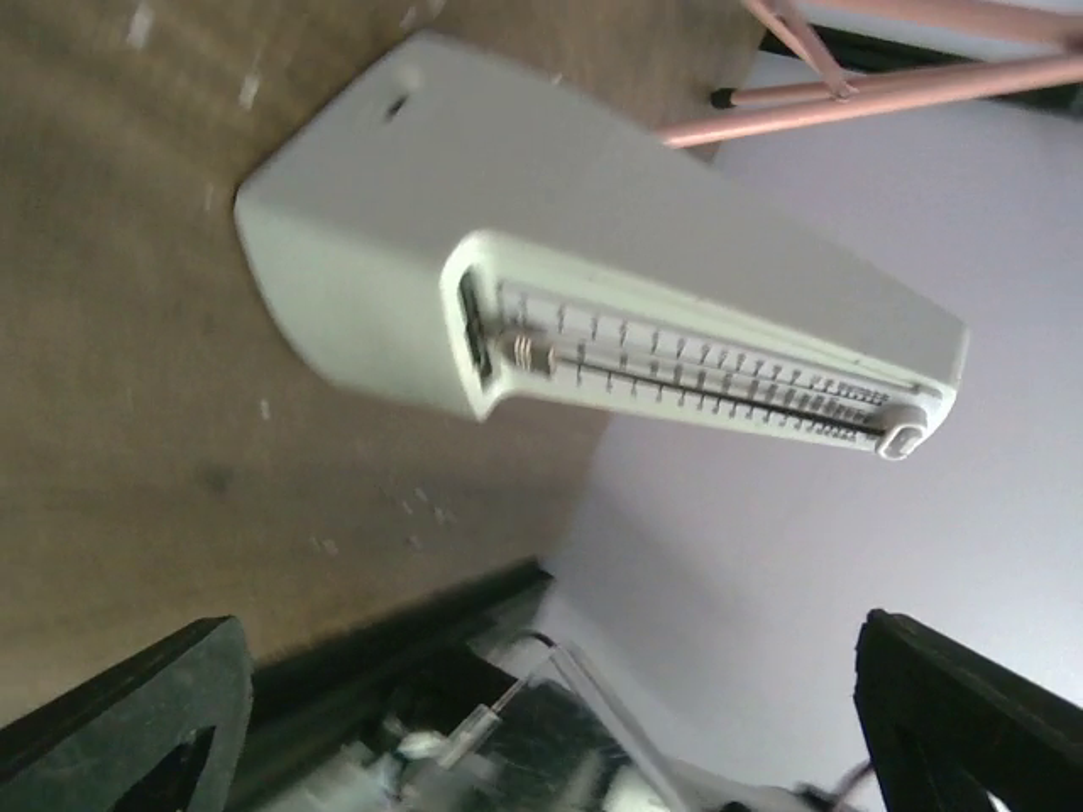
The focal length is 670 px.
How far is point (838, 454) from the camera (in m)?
0.759
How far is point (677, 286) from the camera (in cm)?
17.6
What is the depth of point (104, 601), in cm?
19.5
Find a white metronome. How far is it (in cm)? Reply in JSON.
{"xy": [467, 241], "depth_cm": 17.8}
